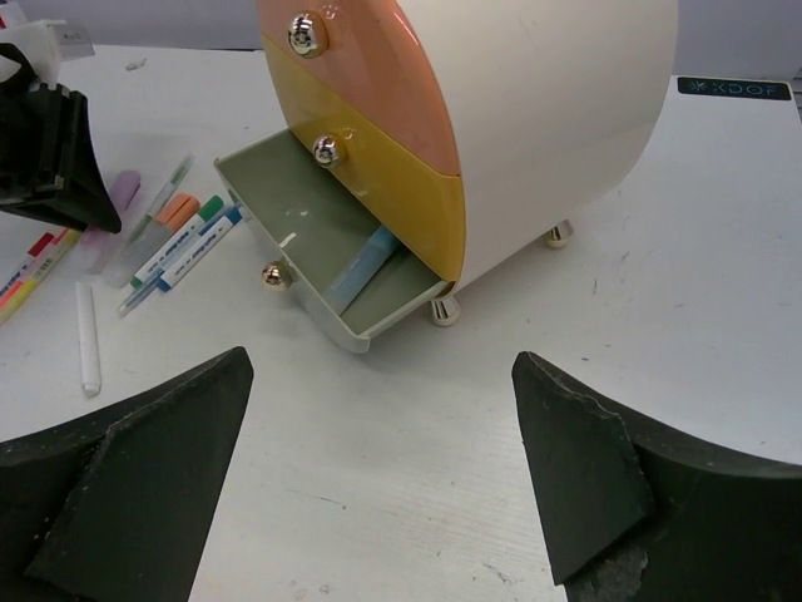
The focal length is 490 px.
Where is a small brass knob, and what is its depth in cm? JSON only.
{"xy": [307, 36], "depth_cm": 25.6}
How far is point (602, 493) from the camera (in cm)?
8.8
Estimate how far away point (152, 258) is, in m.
0.46
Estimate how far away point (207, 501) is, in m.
0.12
